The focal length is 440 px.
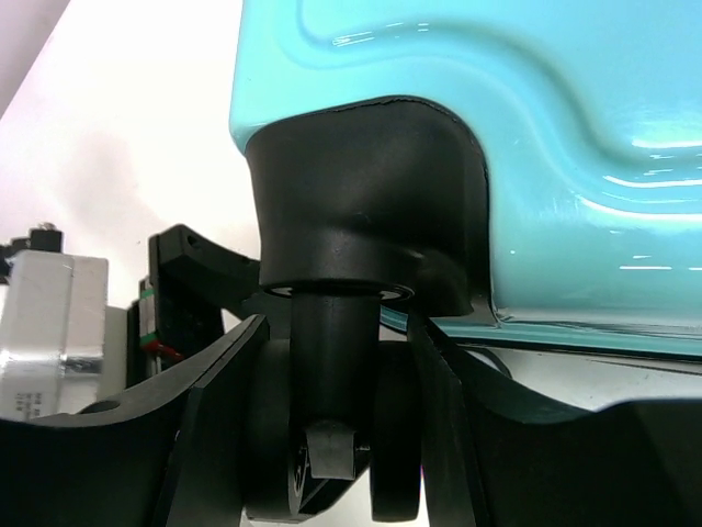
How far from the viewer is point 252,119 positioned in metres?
0.11

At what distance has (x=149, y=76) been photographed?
47.8 centimetres

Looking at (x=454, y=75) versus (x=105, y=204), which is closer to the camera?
(x=454, y=75)

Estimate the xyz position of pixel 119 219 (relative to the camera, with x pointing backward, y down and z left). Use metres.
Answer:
(-0.454, -0.050, 0.247)

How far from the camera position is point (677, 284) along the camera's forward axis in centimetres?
9.6

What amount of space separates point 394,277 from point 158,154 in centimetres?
41.9

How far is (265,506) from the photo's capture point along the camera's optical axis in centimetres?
11.4

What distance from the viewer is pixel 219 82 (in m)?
0.44

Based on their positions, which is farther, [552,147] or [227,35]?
[227,35]

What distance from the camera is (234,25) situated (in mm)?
444

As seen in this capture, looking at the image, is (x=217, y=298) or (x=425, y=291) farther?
(x=217, y=298)

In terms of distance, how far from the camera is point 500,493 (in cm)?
6.3

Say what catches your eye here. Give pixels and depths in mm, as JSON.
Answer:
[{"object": "twin caster wheel", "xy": [274, 439], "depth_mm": 111}]

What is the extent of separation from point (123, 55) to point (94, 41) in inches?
2.48

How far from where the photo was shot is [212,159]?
1.384ft

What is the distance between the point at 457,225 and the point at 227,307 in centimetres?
15.1

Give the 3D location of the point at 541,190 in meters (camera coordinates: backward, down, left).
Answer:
(-0.099, -0.018, -0.043)

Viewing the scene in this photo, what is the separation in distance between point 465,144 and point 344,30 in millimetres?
42
